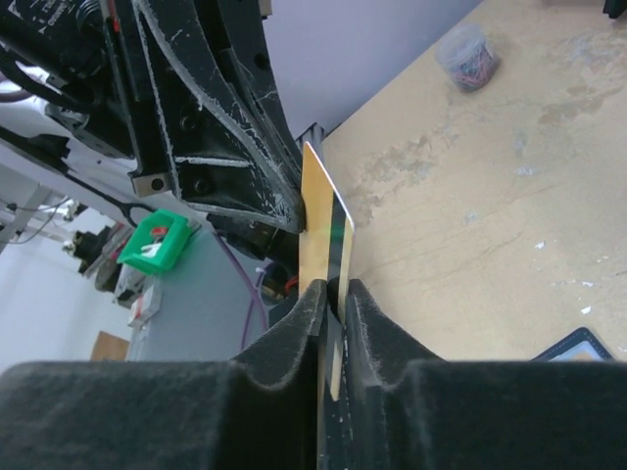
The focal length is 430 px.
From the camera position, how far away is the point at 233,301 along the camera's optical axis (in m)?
0.711

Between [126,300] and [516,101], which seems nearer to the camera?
[516,101]

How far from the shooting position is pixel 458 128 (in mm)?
508

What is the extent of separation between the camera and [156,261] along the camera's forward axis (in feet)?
3.072

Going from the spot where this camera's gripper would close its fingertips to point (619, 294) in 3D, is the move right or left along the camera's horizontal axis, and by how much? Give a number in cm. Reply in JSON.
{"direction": "right", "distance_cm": 21.6}

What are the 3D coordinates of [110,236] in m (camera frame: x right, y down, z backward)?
(-0.764, 0.006, -1.651)

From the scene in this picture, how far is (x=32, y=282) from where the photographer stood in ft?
8.370

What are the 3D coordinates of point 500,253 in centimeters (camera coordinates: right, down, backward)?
(17.4, 1.7, -38.4)

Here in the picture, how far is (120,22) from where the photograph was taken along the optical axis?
0.185 meters

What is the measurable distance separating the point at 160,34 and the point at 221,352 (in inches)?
22.02

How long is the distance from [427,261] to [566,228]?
0.140 metres

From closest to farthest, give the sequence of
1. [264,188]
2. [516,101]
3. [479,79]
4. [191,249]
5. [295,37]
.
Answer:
[264,188], [516,101], [479,79], [295,37], [191,249]

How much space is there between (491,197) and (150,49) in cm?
34.6

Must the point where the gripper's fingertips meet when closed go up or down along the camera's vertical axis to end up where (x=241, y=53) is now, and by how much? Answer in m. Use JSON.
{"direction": "up", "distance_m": 0.098}

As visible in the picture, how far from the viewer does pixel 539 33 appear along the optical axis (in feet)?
1.576

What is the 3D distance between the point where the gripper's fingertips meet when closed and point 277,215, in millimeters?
40

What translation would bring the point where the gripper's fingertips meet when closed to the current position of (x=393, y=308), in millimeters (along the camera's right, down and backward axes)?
(77, 61, -300)

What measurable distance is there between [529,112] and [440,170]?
113 mm

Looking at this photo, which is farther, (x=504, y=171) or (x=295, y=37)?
(x=295, y=37)

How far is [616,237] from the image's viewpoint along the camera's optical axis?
0.314 meters

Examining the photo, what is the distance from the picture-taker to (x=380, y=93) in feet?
2.246

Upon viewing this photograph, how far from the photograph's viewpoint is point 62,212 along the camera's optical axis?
4.958 ft

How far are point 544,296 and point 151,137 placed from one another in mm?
310

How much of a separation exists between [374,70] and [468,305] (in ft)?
1.545

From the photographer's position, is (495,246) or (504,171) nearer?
(495,246)

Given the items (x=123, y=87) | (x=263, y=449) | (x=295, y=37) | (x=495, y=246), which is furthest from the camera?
(x=295, y=37)

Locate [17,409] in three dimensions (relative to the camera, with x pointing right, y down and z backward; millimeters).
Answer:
(-22, 13, -33)
